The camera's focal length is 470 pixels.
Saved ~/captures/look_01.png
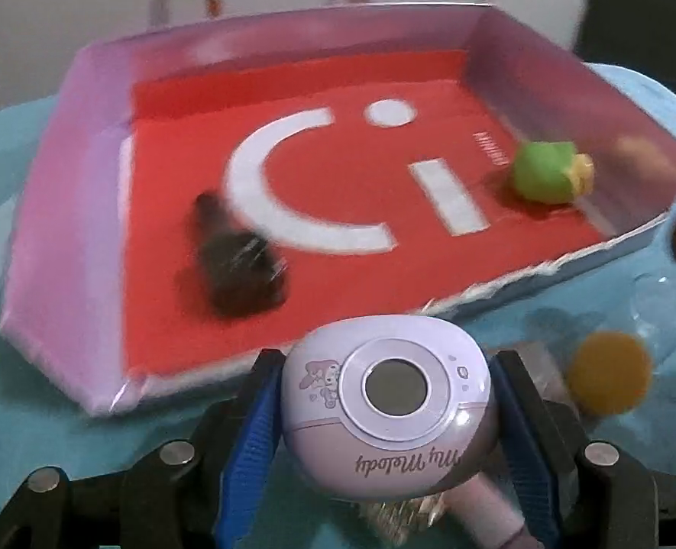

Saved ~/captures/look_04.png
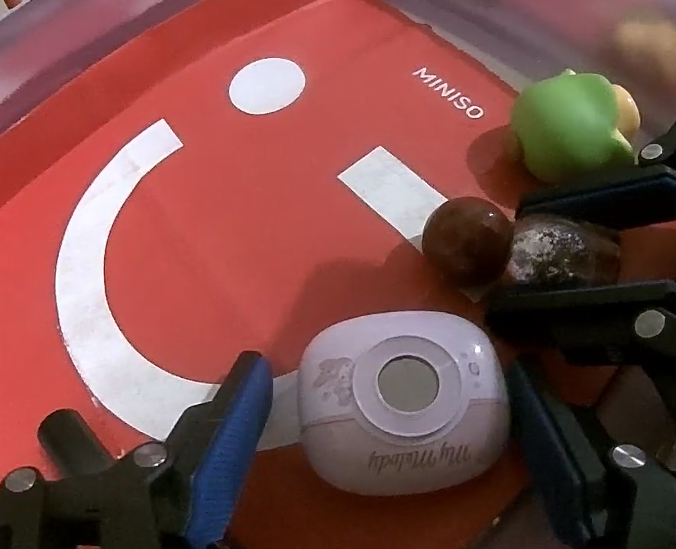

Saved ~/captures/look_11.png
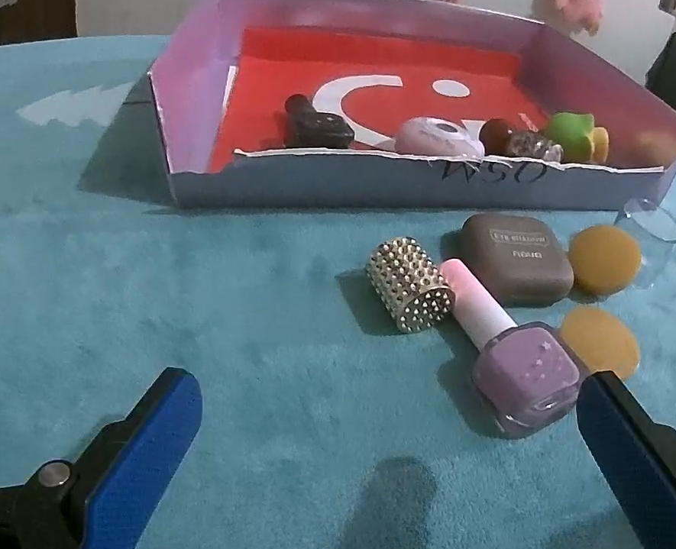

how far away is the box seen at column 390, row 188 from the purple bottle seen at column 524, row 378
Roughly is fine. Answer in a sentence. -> They're about 11 cm apart.
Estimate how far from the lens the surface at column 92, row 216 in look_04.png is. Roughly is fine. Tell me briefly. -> 16 cm from the camera.
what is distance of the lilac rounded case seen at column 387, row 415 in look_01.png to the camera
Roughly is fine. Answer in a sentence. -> It's 10 cm away.
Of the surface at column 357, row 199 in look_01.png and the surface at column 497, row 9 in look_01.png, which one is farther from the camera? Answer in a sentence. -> The surface at column 497, row 9 in look_01.png is deeper.
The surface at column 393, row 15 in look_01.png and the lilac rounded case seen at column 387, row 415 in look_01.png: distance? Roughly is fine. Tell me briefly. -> Just about 30 cm.
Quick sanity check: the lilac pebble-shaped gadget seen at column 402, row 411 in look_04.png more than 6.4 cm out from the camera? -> Yes.
